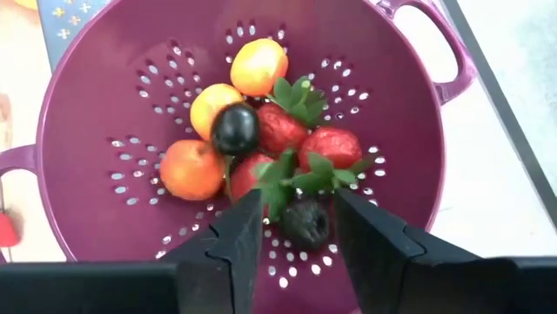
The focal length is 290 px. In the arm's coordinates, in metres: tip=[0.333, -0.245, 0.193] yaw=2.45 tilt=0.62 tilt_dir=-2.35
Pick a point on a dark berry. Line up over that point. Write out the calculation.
Dark berry: pixel (305, 222)
Spot straight below the gripper: (296, 208)
Error right in the picture ≈ 0.004 m
Error up in the picture ≈ -0.007 m
Picture right, in the arm's axes = (cos(yaw), sin(yaw)) = (cos(2.45), sin(2.45)) = (-0.770, 0.638)
Picture up, in the arm's axes = (-sin(yaw), cos(yaw)) = (-0.638, -0.770)
Move = error right × picture right + error up × picture up = 0.004 × (-0.770, 0.638) + (-0.007) × (-0.638, -0.770) = (0.001, 0.008) m
Target = tip + move = (0.333, -0.245) + (0.001, 0.008) = (0.334, -0.237) m
Distance to move = √(0.001² + 0.008²) = 0.008 m
Lined up already (within 0.02 m)? 0.008 < 0.02, so yes
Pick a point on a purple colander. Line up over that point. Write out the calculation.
Purple colander: pixel (77, 96)
Spot straight below the gripper: (296, 208)
Error right in the picture ≈ -0.089 m
Error up in the picture ≈ 0.040 m
Picture right, in the arm's axes = (cos(yaw), sin(yaw)) = (cos(2.45), sin(2.45)) = (-0.770, 0.638)
Picture up, in the arm's axes = (-sin(yaw), cos(yaw)) = (-0.638, -0.770)
Move = error right × picture right + error up × picture up = -0.089 × (-0.770, 0.638) + 0.040 × (-0.638, -0.770) = (0.043, -0.088) m
Target = tip + move = (0.333, -0.245) + (0.043, -0.088) = (0.376, -0.333) m
Distance to move = √(0.043² + (-0.088)²) = 0.098 m
Lined up already (within 0.02 m)? 0.098 ≥ 0.02, so no
